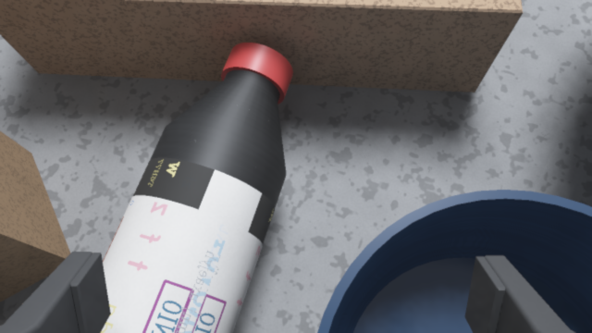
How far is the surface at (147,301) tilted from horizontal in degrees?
7°
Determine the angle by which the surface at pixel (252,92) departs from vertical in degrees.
58°
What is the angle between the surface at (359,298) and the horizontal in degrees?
73°
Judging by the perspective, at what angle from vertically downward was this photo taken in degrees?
22°
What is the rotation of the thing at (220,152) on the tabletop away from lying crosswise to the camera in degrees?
73°
